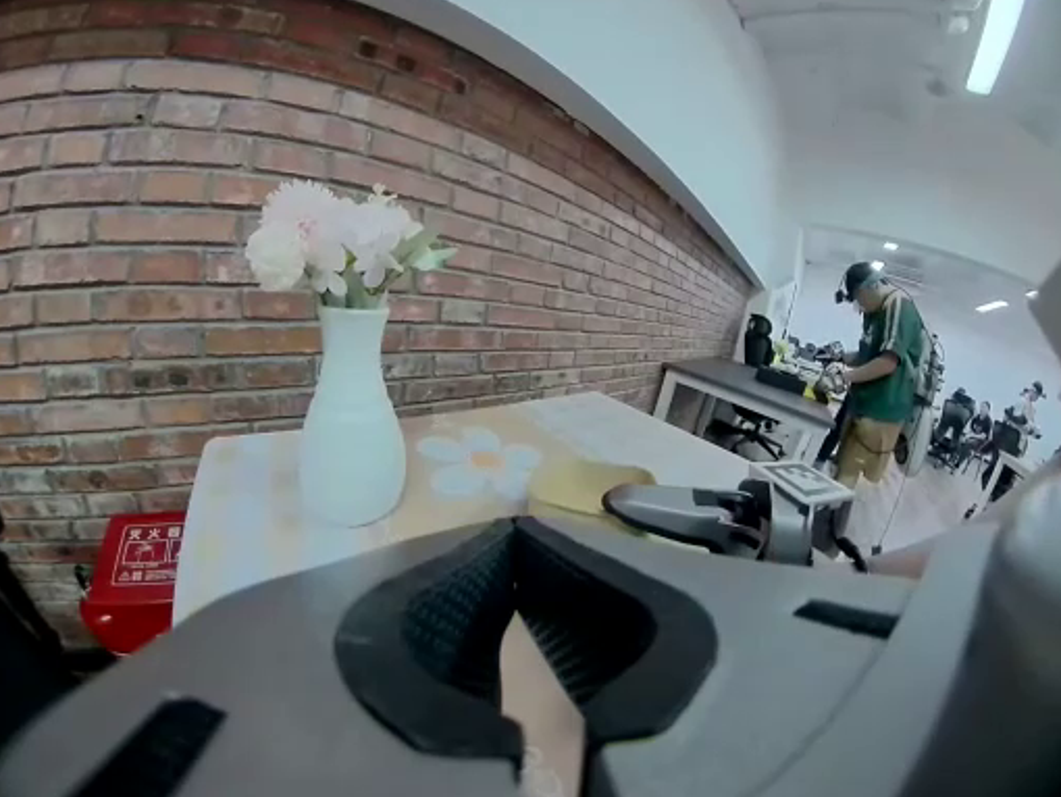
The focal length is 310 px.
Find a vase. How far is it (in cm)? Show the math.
Pixel: (350, 467)
Opposite edges: (306, 416), (394, 416)
Apparent size = 394 - 306 = 88 px
Physical size ≈ 7.8 cm
Depth = focal length × physical size / apparent size = 310 × 7.8 / 88 = 27.5 cm
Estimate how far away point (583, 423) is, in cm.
60.1
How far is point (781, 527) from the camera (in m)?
0.15
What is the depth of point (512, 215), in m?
0.70
